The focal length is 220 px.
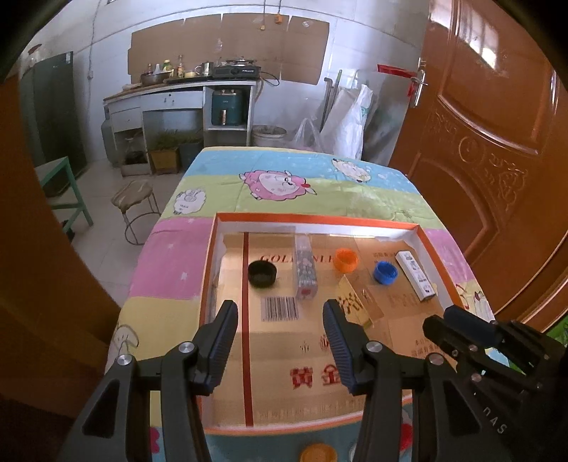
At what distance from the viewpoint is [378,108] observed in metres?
1.24

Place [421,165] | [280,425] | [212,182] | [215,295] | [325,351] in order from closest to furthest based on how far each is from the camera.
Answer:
1. [280,425]
2. [325,351]
3. [215,295]
4. [212,182]
5. [421,165]

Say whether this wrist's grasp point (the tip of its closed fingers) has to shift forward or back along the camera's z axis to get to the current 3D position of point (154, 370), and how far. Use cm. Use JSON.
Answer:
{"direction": "back", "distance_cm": 6.6}

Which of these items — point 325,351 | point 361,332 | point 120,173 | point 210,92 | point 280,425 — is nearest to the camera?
point 361,332

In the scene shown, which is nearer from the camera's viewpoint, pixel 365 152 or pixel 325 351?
pixel 325 351

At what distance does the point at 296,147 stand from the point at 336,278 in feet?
3.56

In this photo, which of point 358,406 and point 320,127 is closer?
point 358,406

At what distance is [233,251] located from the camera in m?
0.25

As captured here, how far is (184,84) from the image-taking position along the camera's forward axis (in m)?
1.02

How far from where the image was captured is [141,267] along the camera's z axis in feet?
0.71

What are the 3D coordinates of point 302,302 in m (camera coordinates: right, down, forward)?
(0.021, 0.054, 0.213)

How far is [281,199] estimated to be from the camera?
1.124ft

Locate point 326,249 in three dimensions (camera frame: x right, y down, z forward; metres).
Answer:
(0.056, 0.002, 0.272)

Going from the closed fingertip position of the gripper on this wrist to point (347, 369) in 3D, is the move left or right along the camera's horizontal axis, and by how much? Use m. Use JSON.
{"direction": "right", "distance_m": 0.026}

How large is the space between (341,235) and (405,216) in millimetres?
178

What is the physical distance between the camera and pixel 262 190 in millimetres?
355

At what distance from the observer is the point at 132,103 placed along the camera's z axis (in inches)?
40.98

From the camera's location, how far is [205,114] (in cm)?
126.2

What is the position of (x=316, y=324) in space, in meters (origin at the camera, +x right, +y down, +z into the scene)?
(0.033, 0.074, 0.199)

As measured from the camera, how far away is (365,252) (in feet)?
0.91

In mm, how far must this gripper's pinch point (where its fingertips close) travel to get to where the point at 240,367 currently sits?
83

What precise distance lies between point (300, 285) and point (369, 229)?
150 mm

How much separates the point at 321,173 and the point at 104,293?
42.0cm

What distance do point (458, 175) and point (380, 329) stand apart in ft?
2.21

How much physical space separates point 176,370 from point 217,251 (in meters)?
0.19

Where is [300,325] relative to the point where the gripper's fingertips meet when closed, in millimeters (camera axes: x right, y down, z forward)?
(18, 38, 66)

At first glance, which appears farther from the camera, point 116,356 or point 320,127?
point 320,127
